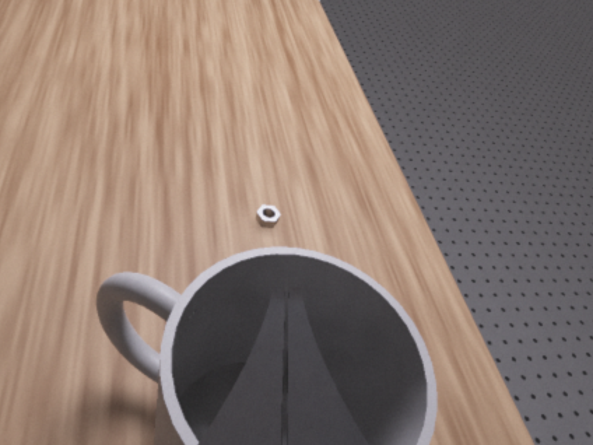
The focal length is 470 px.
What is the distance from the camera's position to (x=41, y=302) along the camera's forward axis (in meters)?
0.22

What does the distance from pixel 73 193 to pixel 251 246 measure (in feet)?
0.36

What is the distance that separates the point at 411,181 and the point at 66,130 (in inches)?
63.87

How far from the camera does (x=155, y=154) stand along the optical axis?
0.31 meters

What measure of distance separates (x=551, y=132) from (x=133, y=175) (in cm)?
252.5

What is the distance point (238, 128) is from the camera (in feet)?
1.15

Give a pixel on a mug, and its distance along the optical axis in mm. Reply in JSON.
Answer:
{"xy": [228, 328], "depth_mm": 190}

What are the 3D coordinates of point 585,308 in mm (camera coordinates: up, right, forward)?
(-283, 948, 1566)

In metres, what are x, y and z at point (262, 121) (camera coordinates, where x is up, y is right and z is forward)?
(0.079, -0.027, 0.365)

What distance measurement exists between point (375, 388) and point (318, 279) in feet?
0.15

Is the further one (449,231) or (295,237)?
(449,231)

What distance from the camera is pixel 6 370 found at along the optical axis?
195 millimetres

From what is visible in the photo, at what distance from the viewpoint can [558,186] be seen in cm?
203.9

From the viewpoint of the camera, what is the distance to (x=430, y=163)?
6.314 ft

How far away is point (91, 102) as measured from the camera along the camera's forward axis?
32.9cm

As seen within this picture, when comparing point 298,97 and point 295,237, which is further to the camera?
point 298,97

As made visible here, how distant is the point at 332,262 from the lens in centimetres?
16.5

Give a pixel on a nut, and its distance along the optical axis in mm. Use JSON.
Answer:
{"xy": [266, 220], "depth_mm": 284}
